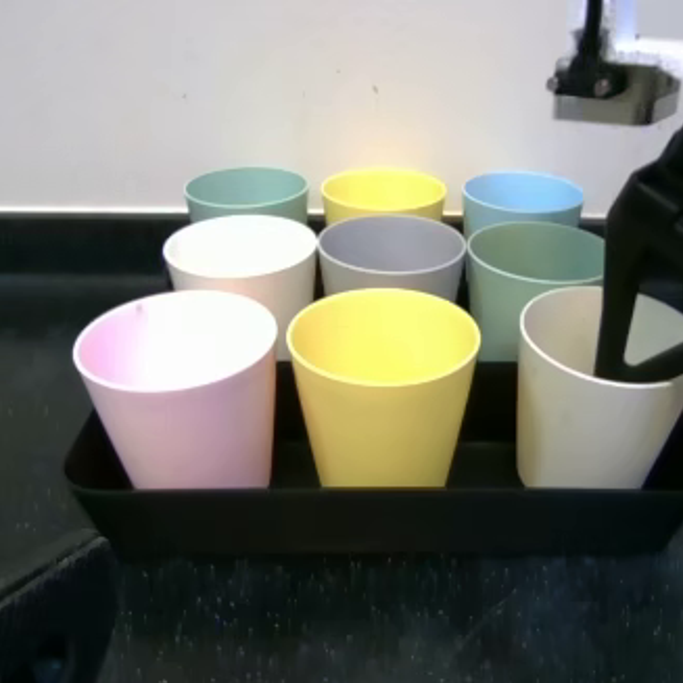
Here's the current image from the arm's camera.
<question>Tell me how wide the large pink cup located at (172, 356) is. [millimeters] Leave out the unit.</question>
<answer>64</answer>
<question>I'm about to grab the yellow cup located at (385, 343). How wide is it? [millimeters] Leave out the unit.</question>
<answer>63</answer>
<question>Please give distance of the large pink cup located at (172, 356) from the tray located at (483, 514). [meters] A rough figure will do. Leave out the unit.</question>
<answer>0.14</answer>
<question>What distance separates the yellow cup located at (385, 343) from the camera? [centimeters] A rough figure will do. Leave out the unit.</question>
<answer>29</answer>
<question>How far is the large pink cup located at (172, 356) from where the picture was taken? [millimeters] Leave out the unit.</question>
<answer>279</answer>
